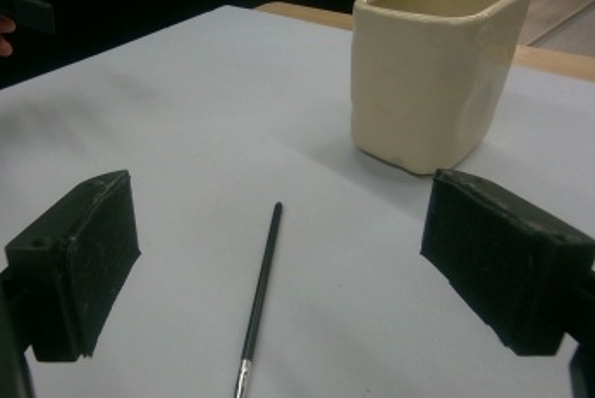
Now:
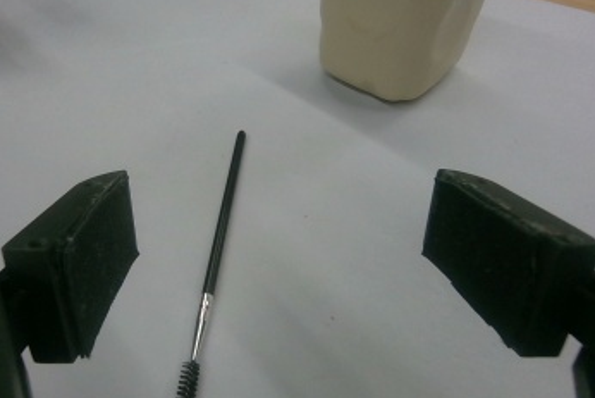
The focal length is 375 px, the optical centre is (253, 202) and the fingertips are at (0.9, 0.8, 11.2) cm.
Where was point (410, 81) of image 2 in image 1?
[438, 155]
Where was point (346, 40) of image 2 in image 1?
[376, 121]
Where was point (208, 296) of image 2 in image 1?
[247, 362]
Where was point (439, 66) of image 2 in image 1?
[466, 142]
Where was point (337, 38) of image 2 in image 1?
[368, 119]
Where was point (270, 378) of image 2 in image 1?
out of view
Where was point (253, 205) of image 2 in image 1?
[290, 274]
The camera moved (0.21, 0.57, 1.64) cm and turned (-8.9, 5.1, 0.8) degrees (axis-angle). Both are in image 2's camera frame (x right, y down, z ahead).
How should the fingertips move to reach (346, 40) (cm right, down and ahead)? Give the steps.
In image 1: (376, 121)
Lens distortion: small
With the camera's turn undone = (376, 121) rotated by (8.9, -5.1, -0.8) degrees = (343, 59)
Disparity in y = 59 - 40 = 19 px
Pixels from centre = 59 - 202 = -143 px
Depth = (focal length * move down - pixels from centre * move ahead) / disparity = (375 * 0.57 - (-143) * 1.64) / 19 = (213.75 - (-234.52)) / 19 = 448.27 / 19 = 23.6 cm
Right of the camera = (x - centre x) * depth / focal length = (346 - 253) * 23.6 / 375 = 5.9 cm
Down from the camera = (y - centre y) * depth / focal length = (40 - 202) * 23.6 / 375 = -10.2 cm
Offset = (right, down, depth) - fingertips = (5.9, -10.2, 23.6) - (0.9, 0.8, 11.2) = (5.0, -11.0, 12.4) cm
If I closed now, would that point be between the fingertips? no
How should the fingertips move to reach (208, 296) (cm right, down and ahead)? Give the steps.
In image 1: (247, 362)
Lens distortion: small
With the camera's turn undone = (247, 362) rotated by (8.9, -5.1, -0.8) degrees = (216, 298)
Disparity in x = 216 - 208 = 8 px, too small to triangulate
Depth by eye ≈ 17.4 cm
Right of the camera = (x - centre x) * depth / focal length = (208 - 253) * 17.4 / 375 = -2.1 cm
Down from the camera = (y - centre y) * depth / focal length = (296 - 202) * 17.4 / 375 = 4.4 cm
Offset = (right, down, depth) - fingertips = (-2.1, 4.4, 17.4) - (0.9, 0.8, 11.2) = (-3.0, 3.6, 6.2) cm
If I closed now, would that point be between the fingertips? no
